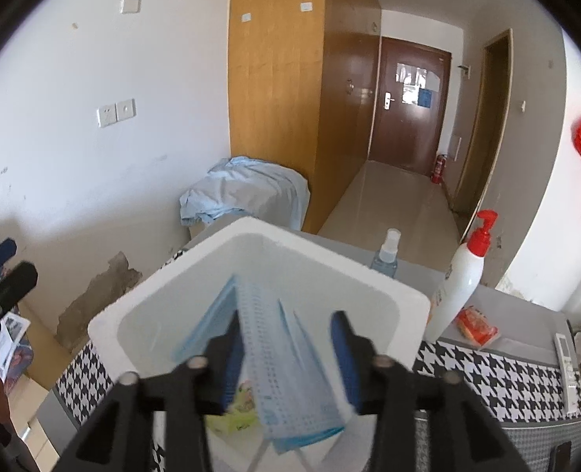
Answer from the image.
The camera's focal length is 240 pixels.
i need the depth for point x=403, y=220
Report lengths in cm.
203cm

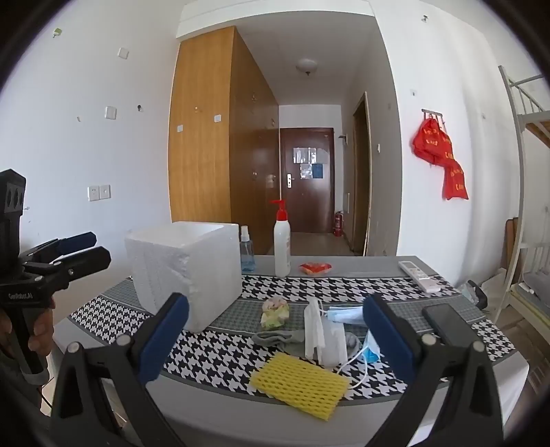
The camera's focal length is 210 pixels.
i need the depth for point x=263, y=174
Report lengths in cm.
258cm

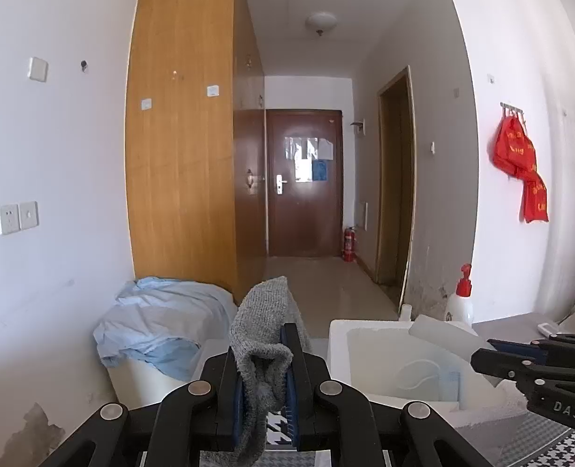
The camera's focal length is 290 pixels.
i need the depth for point x=269, y=184
Report lengths in cm.
382cm

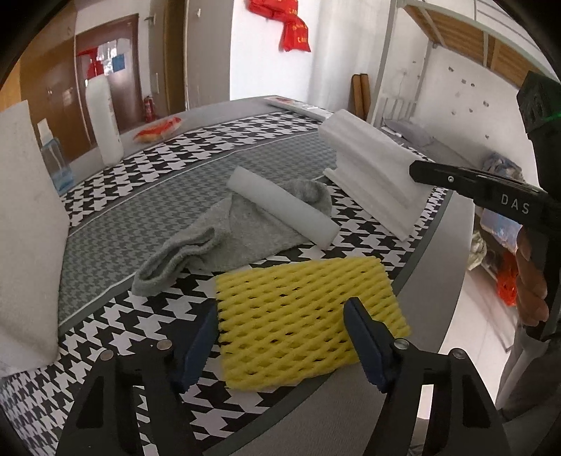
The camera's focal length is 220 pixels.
i need the depth for point x=335, y=79
Report lengths in cm.
149cm

